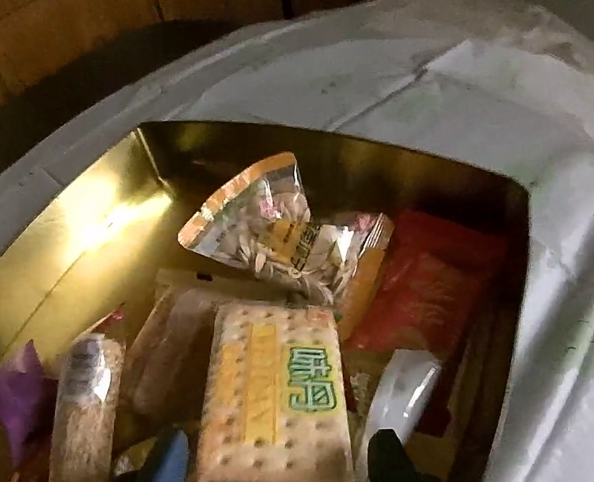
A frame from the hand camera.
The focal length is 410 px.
The z-distance from the camera to the point at (114, 407) is 15.6 centimetres.
Looking through the camera, the point at (574, 465) is about 13.9 centimetres away.
From the viewpoint of this photo, the point at (74, 266) is 26.6 centimetres away.
The Euclidean distance from the point at (565, 101) to the point at (461, 193) measures 32.8 centimetres.
The camera is separated from the point at (565, 101) by 39.6 centimetres.
The point at (272, 126) and the point at (461, 193) differ in depth, and the closer of them is the point at (461, 193).
